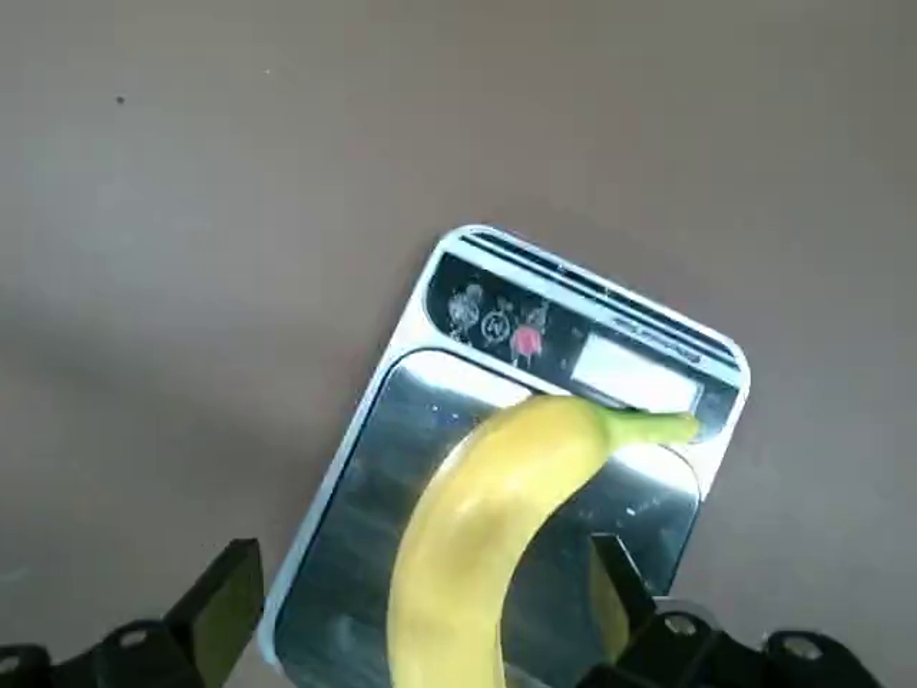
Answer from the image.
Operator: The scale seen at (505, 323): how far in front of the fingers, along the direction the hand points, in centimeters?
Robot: 8.1 cm.
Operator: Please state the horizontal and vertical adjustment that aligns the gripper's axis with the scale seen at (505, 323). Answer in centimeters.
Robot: Right by 2.7 cm, up by 5.5 cm.
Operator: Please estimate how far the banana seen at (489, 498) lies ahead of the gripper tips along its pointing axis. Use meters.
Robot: 0.030 m.
